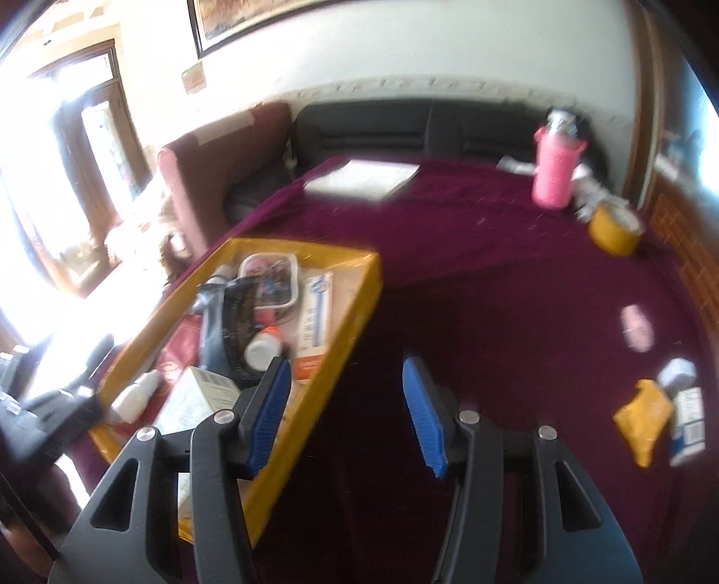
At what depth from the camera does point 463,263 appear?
12.61 inches

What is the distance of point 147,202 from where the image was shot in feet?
5.741

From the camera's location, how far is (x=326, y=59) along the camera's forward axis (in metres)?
1.233

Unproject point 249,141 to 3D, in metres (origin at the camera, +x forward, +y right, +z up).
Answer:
(1.293, -0.532, 0.851)

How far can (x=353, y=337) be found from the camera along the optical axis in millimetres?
248

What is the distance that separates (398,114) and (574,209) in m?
1.140

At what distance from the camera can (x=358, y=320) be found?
0.255 m

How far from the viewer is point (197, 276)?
322mm

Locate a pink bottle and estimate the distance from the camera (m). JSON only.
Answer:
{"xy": [554, 170], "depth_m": 0.345}

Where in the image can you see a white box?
(687, 418)

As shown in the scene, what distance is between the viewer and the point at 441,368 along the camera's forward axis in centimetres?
22.9

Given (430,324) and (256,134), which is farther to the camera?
(256,134)

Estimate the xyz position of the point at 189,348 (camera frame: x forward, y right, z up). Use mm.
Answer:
(240, -154, -52)

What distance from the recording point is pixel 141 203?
5.858ft

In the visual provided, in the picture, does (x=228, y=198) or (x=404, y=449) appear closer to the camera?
(x=404, y=449)

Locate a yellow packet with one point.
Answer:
[642,418]

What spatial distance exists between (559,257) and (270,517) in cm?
44.5

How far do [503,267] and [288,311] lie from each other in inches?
10.31

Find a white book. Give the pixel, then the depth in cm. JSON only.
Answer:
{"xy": [364, 179], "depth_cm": 53.6}

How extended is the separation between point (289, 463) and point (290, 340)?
11.8cm

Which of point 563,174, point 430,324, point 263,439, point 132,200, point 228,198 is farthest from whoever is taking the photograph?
point 132,200

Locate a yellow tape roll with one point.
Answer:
[613, 229]
